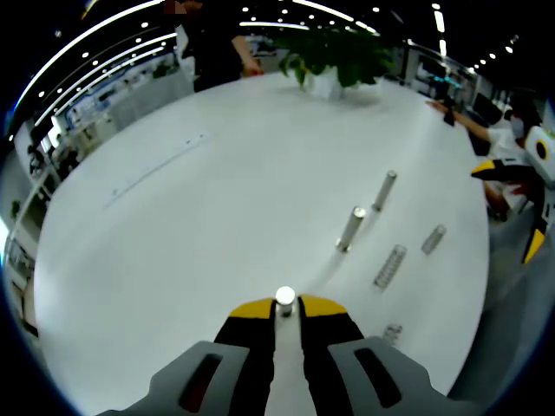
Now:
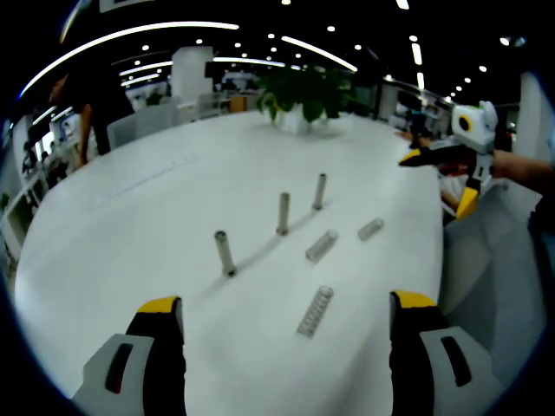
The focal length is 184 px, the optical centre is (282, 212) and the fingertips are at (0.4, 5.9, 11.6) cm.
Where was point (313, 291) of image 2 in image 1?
[382, 327]
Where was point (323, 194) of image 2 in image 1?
[387, 196]
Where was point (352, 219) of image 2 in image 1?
[415, 227]
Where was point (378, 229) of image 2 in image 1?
[440, 237]
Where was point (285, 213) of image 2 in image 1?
[354, 230]
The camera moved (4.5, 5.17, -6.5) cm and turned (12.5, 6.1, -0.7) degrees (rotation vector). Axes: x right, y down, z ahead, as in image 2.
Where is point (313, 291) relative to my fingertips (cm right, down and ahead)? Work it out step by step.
Same point in image 1: (382, 327)
Lens distortion: too large to triangulate
Depth by eye ≈ 17.6 cm
Right of the camera ≈ 3.2 cm
Down from the camera ≈ 8.2 cm
Offset = (right, down, depth) − fingertips = (3.2, 8.2, 17.6) − (0.4, 5.9, 11.6) = (2.8, 2.3, 6.0) cm
Is that point where the fingertips would close? no
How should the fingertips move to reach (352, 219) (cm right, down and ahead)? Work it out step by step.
Same point in image 1: (415, 227)
Lens distortion: significant, but it mostly cancels in the depth
With the camera's turn undone = (415, 227) rotated by (-12.5, -6.1, 0.7) degrees = (391, 268)
Parallax in y = 268 − 219 = 49 px
Pixels from centre = 268 − 212 = 56 px
Depth = (focal length × move down − pixels from centre × move ahead) / parallax = (184 × 5.17 − 56 × (-6.5)) / 49 = (951.28 − (-364)) / 49 = 1315.28 / 49 = 26.8 cm
Right of the camera ≈ 10.8 cm
Down from the camera ≈ 1.1 cm
Offset = (right, down, depth) − fingertips = (10.8, 1.1, 26.8) − (0.4, 5.9, 11.6) = (10.4, -4.8, 15.2) cm
Is that point where the fingertips would close? no
